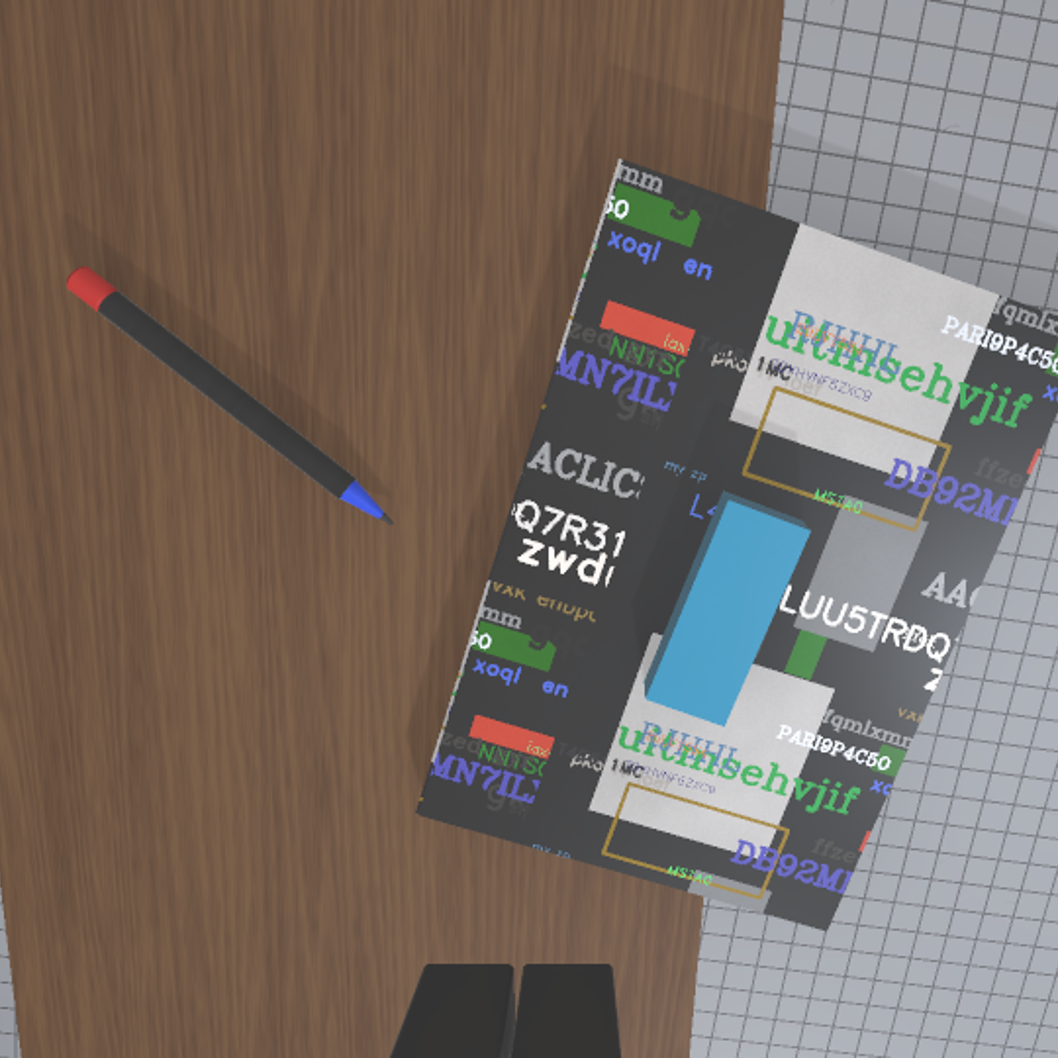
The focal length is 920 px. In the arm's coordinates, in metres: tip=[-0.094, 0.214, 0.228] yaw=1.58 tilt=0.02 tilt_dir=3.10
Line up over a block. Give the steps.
Block: pixel (725, 608)
Going straight down, the gripper lands at: (581, 552)
Offset right in the picture ~ 0.043 m
Offset up in the picture ~ -0.013 m
Picture right, in the arm's axes = (cos(yaw), sin(yaw)) = (cos(1.58), sin(1.58)) = (-0.009, 1.000)
Picture up, in the arm's axes = (-sin(yaw), cos(yaw)) = (-1.000, -0.009)
Move = offset right * picture right + offset up * picture up = 0.043 * (-0.009, 1.000) + (-0.013) * (-1.000, -0.009) = (0.013, 0.043) m
Target = tip + move = (-0.094, 0.214) + (0.013, 0.043) = (-0.081, 0.257) m
Distance to move = sqrt(0.013**2 + 0.043**2) = 0.045 m
Lined up to begin with (within 0.02 m)? 0.045 >= 0.02, so no
